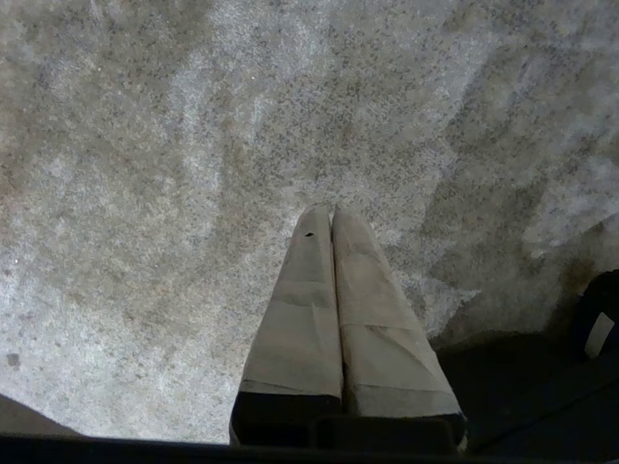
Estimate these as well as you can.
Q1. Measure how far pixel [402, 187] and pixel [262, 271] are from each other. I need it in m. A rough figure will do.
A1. Around 0.18 metres, point to point.

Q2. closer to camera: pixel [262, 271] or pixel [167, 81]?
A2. The closer one is pixel [167, 81].

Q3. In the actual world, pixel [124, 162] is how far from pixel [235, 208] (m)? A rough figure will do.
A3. Around 0.12 metres.

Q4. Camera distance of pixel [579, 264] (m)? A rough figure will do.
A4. Depth: 0.46 metres.

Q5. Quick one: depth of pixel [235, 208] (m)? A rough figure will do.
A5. It's roughly 0.44 metres from the lens.

